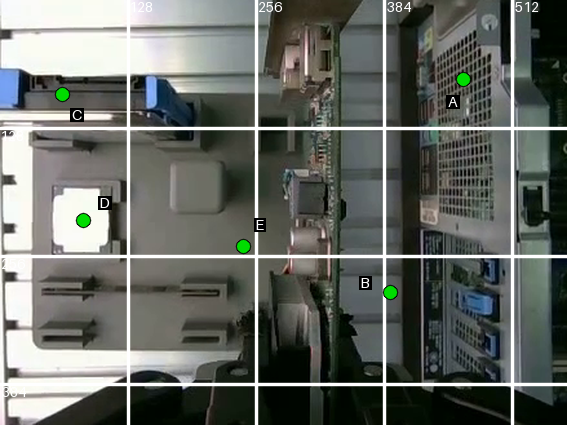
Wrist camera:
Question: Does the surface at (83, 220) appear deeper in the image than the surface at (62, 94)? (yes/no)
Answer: yes

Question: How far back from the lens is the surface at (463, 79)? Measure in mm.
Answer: 316 millimeters

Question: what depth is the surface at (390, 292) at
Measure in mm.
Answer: 424 millimeters

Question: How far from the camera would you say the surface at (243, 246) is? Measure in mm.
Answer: 413 millimeters

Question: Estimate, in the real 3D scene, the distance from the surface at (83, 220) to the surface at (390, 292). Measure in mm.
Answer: 253 millimeters

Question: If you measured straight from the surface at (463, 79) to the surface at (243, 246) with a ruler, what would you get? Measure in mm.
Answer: 206 millimeters

